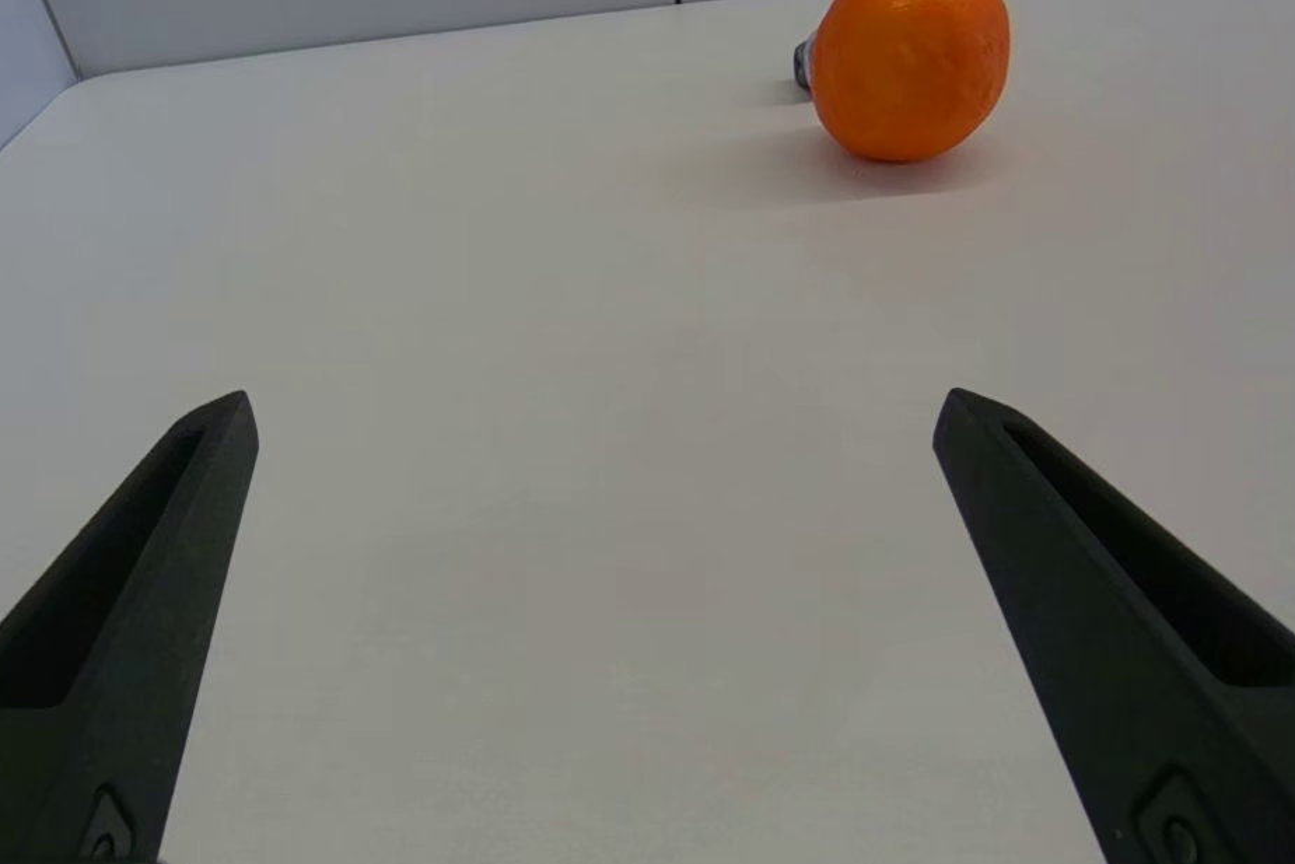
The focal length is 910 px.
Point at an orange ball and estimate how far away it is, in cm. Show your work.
Location: (914, 30)
Edge pixels: (811, 60), (1008, 60)
Apparent size = 1008 - 811 = 197 px
Physical size ≈ 7.2 cm
Distance from the camera = focal length * physical size / apparent size = 910 * 7.2 / 197 = 33.3 cm
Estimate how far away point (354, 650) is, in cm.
22.6
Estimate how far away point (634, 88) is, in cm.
48.0
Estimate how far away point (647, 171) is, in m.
0.406
